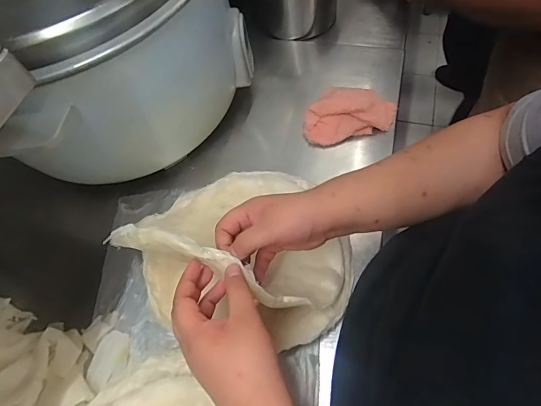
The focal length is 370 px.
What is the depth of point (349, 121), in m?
0.590
